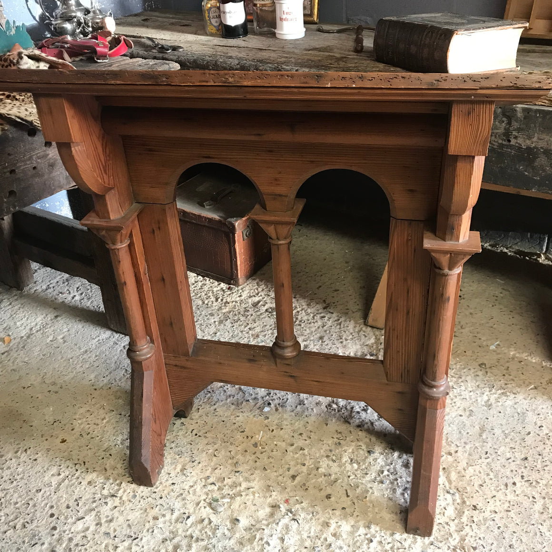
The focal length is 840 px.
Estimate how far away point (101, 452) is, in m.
1.638
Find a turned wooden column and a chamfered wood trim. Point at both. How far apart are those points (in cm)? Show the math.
Turned wooden column: pixel (447, 296), depth ≈ 134.8 cm
Chamfered wood trim: pixel (295, 377), depth ≈ 156.6 cm
Gap in the image plane ≈ 28.5 cm
Depth gap = 156.6 - 134.8 = 21.8 cm
Distance = sqrt(gap in the image plane^2 + depth gap^2) = sqrt(28.5^2 + 21.8^2) = 35.9 cm
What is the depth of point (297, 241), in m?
2.355
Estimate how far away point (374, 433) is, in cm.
164.9
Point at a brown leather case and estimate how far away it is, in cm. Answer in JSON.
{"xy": [221, 227], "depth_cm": 205.4}
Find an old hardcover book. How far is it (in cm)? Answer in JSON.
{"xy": [448, 43], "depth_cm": 136.3}
